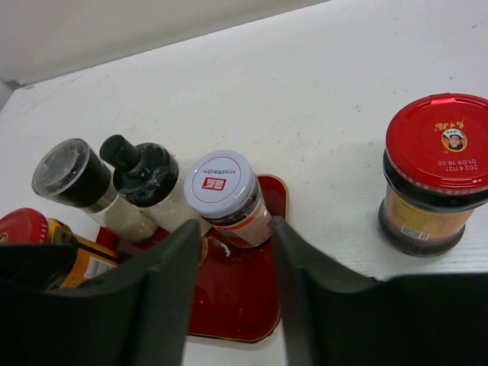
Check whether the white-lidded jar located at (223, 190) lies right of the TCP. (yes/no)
no
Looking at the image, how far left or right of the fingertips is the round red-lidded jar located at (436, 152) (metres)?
0.112 to the right
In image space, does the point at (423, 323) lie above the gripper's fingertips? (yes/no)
no
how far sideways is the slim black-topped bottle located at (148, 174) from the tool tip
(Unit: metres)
0.077 to the left
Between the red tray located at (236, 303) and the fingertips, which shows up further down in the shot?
the red tray located at (236, 303)
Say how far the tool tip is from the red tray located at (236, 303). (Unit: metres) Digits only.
0.173
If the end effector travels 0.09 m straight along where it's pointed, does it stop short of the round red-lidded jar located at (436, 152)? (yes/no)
no
